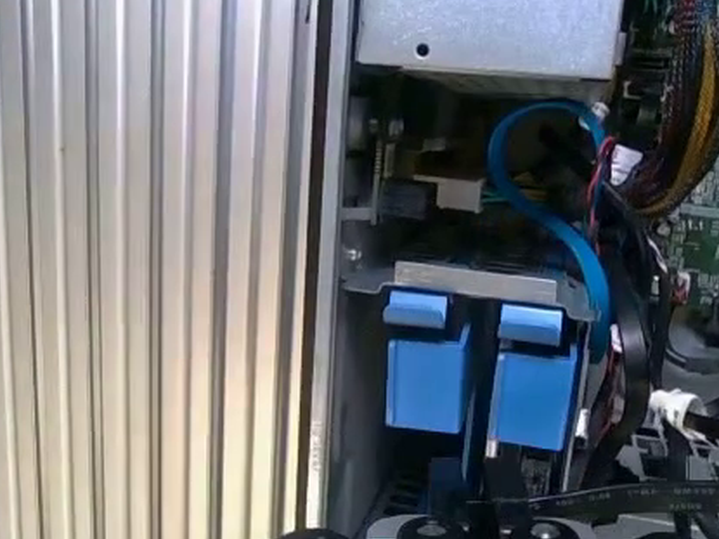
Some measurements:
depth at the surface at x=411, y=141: 210 mm
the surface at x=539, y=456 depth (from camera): 192 mm
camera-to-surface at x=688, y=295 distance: 291 mm
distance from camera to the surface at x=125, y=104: 380 mm
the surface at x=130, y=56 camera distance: 372 mm
